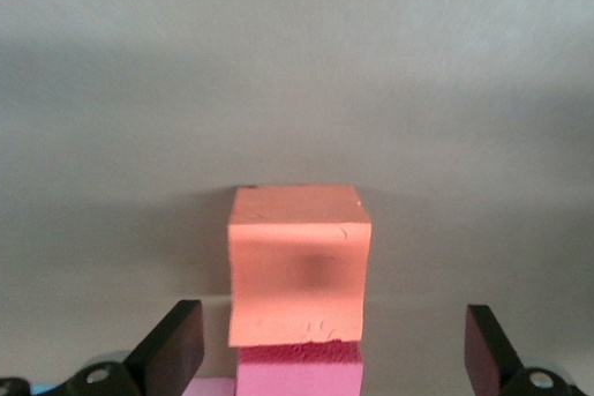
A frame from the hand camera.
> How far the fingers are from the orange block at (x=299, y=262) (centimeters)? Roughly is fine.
4
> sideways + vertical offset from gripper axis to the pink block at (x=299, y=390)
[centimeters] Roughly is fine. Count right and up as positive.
(-2, -5)
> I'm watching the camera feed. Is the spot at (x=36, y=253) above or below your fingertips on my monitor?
above
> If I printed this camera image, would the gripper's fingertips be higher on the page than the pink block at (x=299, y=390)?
yes
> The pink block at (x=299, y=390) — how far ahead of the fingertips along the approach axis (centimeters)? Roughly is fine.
5
